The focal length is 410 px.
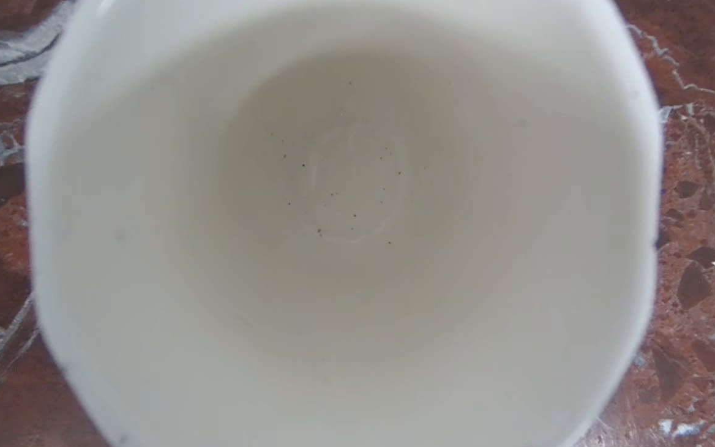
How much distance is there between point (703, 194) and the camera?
0.562 ft

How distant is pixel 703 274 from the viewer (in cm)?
17.6

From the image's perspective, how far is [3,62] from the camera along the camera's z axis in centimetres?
15.3

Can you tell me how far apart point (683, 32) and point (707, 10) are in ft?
0.04

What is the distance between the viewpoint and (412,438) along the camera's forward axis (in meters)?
0.07

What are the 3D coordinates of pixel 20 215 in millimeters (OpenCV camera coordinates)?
(-134, -3, 162)

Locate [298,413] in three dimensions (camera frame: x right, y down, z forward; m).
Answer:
(-0.011, 0.031, 0.076)

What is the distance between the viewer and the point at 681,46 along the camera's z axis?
0.533 feet

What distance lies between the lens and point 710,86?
0.17m

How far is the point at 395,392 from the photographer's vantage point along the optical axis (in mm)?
83

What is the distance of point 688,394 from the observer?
0.601 ft

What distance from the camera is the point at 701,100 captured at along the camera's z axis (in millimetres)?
166

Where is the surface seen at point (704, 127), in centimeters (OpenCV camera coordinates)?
(14.2, -3.7, 16.7)
